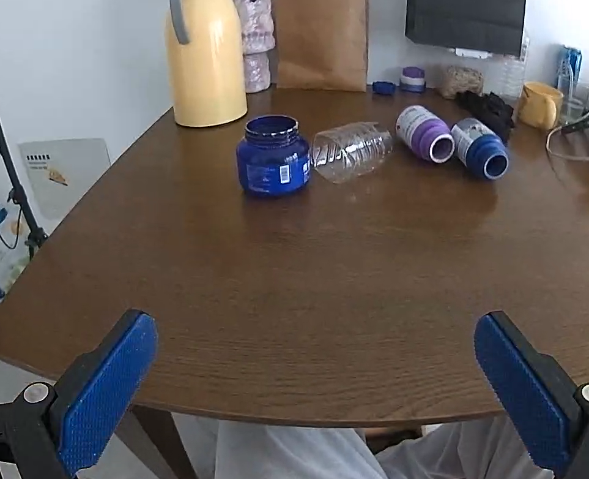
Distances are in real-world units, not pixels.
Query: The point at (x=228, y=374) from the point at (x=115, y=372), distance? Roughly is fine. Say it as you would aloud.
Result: Seven inches.
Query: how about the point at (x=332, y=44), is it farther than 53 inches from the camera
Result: Nope.
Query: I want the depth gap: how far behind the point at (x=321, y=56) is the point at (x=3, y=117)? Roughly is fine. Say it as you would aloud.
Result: Nine inches.
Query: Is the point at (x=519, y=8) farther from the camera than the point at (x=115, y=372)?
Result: Yep.
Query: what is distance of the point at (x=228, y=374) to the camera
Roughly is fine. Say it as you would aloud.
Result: Ten inches.
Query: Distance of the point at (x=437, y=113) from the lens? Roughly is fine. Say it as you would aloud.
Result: Twenty-six inches.
